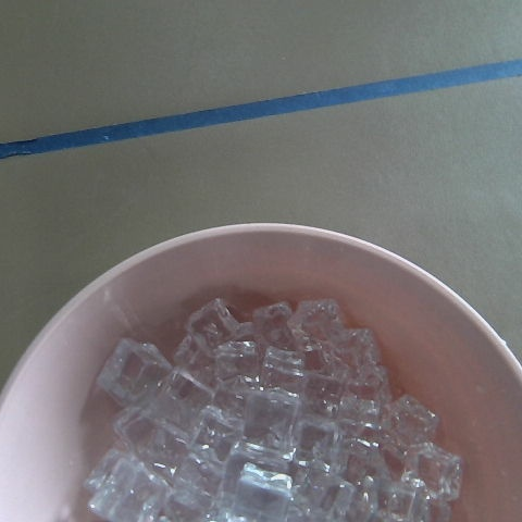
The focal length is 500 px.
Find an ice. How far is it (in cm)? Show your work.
Location: (133, 372)
Edges: (110, 395), (154, 345)
Span in pixels = sqrt((154 - 110)^2 + (395 - 345)^2) = 67 px
Actual span: about 3.0 cm
Depth = focal length * actual span / span in pixels = 500 * 3.0 / 67 = 22.4 cm
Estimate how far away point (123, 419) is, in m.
0.234
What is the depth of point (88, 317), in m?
0.194
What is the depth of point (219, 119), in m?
0.302
